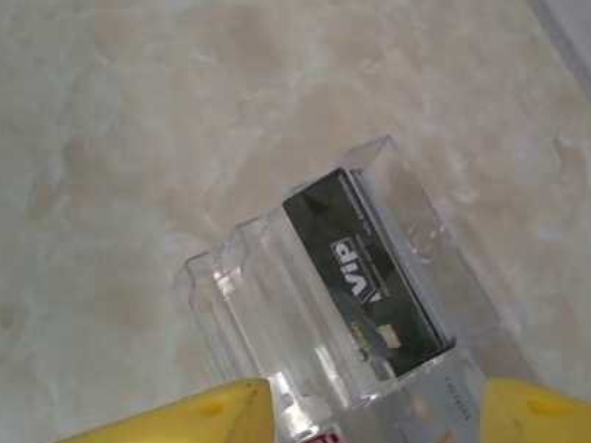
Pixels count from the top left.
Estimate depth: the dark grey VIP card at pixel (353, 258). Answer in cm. 25.4
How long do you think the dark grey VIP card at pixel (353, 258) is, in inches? 3.5
